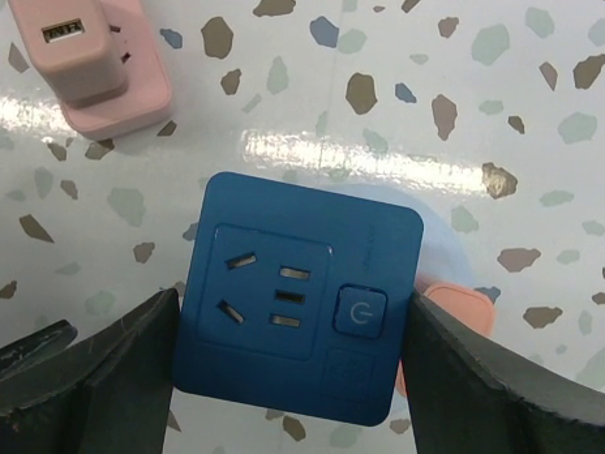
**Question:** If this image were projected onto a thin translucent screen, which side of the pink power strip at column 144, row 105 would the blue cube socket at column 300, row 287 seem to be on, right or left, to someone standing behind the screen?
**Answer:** left

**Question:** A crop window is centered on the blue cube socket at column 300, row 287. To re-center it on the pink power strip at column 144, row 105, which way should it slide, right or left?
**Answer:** left

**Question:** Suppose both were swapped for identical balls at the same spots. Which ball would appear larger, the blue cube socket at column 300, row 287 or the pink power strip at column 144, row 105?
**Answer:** the blue cube socket

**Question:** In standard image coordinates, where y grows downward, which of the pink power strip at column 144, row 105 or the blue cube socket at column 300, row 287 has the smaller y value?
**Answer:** the pink power strip

